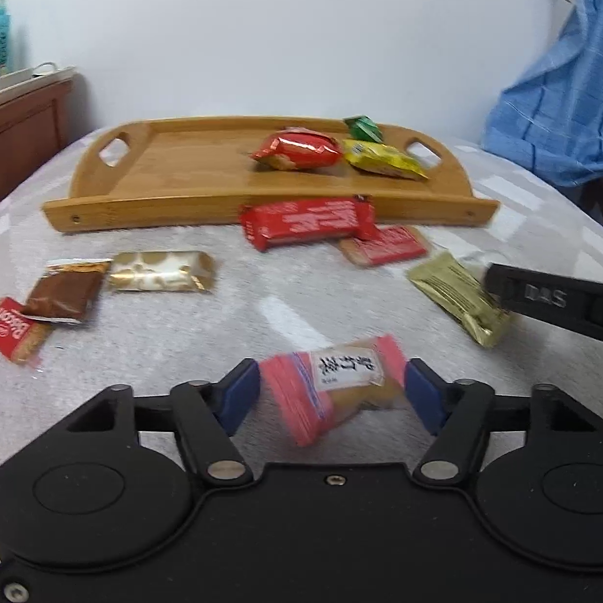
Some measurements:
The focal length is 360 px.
**For a grab at the centre of this view, which way should the robot correct to get the green packet at (440,276), right or left?**
right

**If this image were split down the middle into two tiles, which tile would hold the green packet at (440,276), left or right?**
right

